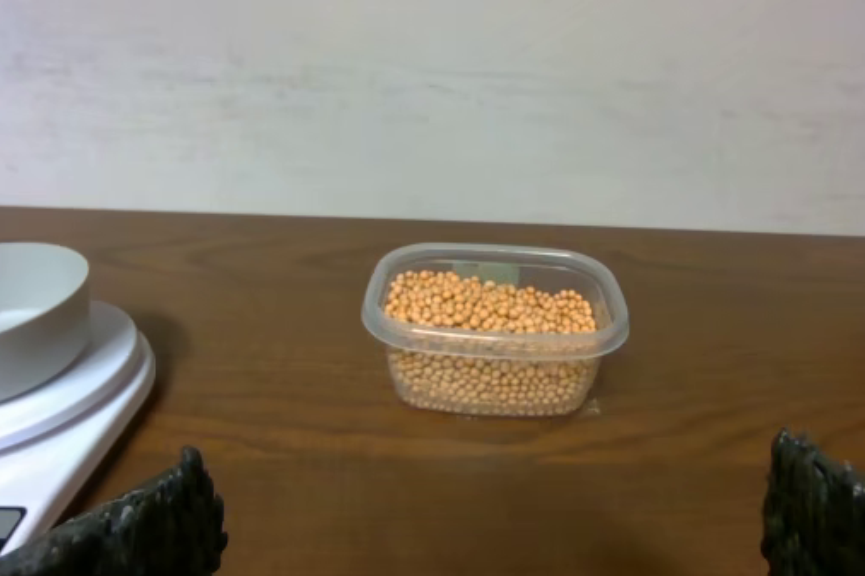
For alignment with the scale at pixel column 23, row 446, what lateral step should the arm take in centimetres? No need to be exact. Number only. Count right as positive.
-24
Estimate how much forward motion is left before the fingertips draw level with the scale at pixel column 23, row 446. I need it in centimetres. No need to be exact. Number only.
15
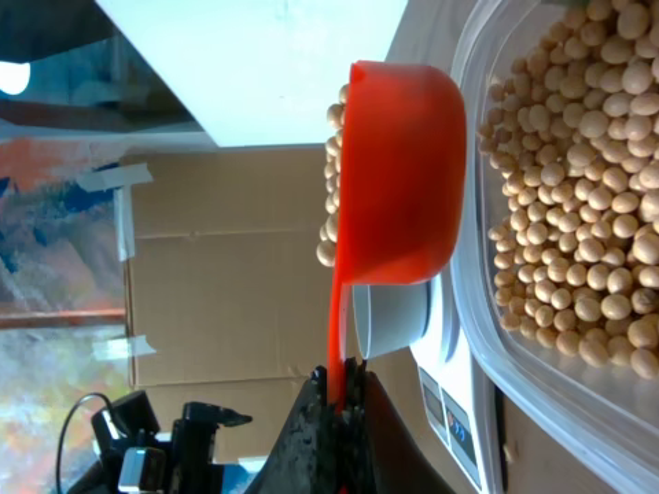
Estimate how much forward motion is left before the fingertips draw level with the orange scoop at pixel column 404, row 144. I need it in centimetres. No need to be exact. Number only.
3
